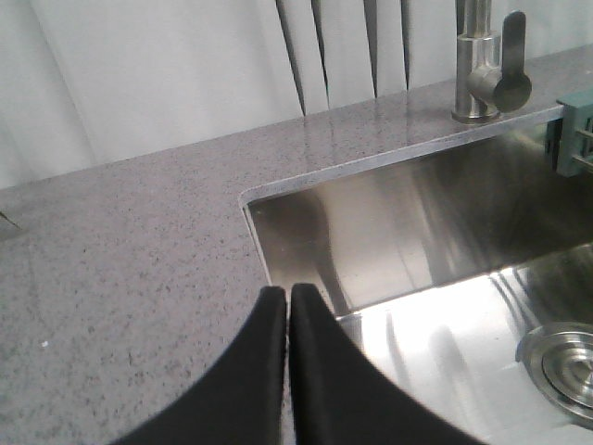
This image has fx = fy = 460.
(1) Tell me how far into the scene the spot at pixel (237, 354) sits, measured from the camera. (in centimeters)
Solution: 8.0 centimeters
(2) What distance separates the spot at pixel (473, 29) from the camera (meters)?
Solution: 0.478 meters
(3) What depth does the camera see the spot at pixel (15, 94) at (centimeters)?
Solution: 52.2 centimeters
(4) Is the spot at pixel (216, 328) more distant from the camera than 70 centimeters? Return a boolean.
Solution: false
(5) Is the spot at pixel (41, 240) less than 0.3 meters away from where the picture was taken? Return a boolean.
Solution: false
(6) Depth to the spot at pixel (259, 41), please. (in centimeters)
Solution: 56.5 centimeters
